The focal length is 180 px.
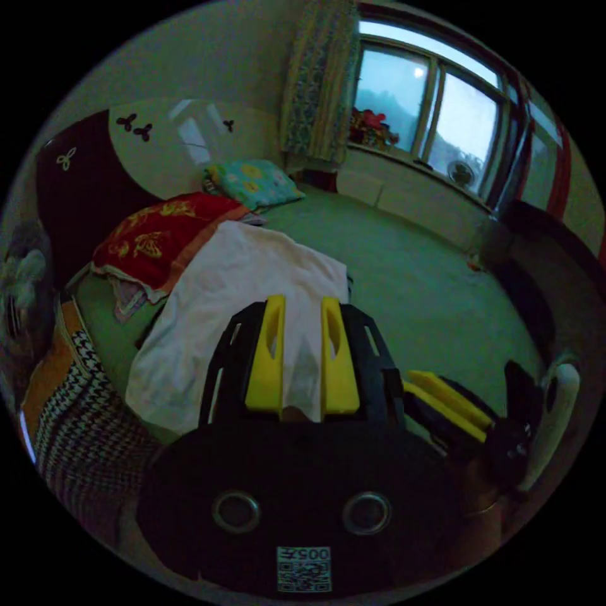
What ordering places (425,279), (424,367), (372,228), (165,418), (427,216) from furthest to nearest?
(427,216)
(372,228)
(425,279)
(424,367)
(165,418)

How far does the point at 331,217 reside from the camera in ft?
4.246

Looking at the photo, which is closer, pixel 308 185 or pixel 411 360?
pixel 411 360

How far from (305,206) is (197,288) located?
1.342 metres

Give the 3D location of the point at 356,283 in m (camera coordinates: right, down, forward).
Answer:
(0.226, -0.108, 0.752)

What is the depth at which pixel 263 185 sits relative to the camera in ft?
3.731

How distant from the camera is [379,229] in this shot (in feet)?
4.359

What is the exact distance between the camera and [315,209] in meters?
1.361

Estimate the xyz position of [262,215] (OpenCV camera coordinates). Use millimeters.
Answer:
(-308, -660, 1139)

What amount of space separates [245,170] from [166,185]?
23.27 inches

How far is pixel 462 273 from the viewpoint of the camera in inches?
45.47

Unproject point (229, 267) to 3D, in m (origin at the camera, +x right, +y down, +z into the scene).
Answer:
(-0.193, -0.104, 0.418)

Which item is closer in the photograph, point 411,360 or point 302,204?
point 411,360

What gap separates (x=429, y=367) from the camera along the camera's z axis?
1.704 ft

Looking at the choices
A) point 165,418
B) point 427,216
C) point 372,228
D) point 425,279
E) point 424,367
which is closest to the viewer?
point 165,418

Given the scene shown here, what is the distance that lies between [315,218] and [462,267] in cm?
144.3

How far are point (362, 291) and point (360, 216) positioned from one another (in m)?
1.110

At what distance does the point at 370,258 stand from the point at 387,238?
1.518ft

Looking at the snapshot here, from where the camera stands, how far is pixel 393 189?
1.704 m

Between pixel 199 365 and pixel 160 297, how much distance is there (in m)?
0.432

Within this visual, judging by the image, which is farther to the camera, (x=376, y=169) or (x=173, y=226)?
(x=376, y=169)

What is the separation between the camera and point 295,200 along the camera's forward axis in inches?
57.55

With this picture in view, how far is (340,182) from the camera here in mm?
1879
